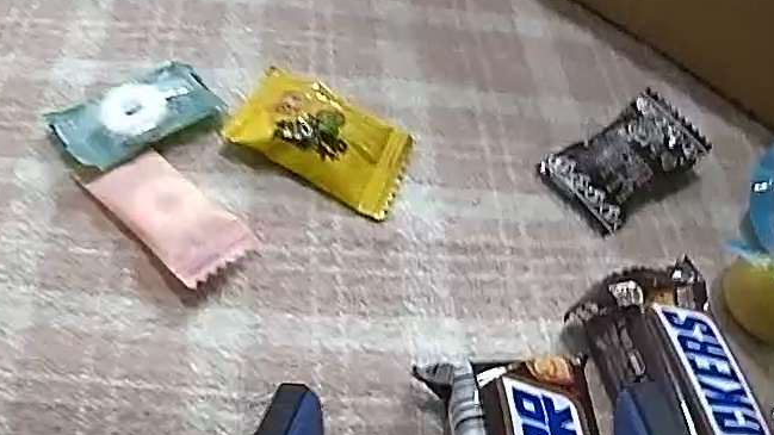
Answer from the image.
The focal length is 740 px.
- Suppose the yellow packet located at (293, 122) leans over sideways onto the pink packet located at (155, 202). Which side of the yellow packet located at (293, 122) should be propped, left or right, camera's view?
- left
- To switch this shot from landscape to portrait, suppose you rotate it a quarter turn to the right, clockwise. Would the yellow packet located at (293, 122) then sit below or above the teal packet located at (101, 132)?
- below
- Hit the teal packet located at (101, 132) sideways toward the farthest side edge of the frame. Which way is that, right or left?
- right
